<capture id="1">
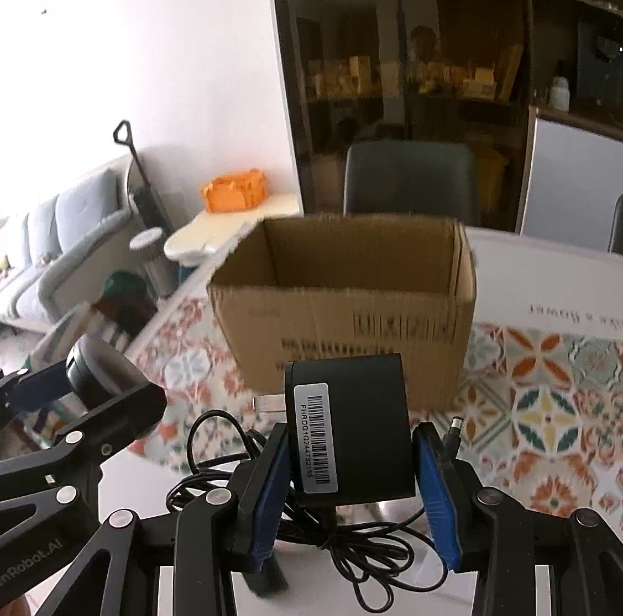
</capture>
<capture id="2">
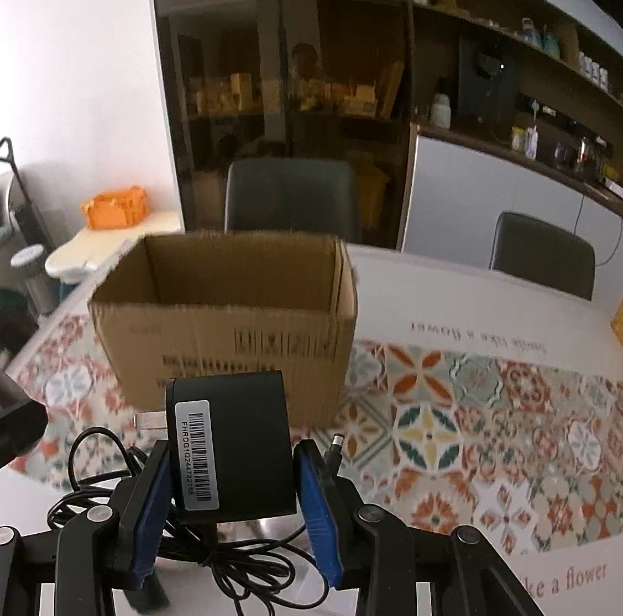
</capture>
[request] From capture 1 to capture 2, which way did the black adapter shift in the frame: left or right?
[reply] left
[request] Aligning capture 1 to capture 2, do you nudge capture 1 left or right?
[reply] left
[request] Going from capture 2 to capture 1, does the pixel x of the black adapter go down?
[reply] no
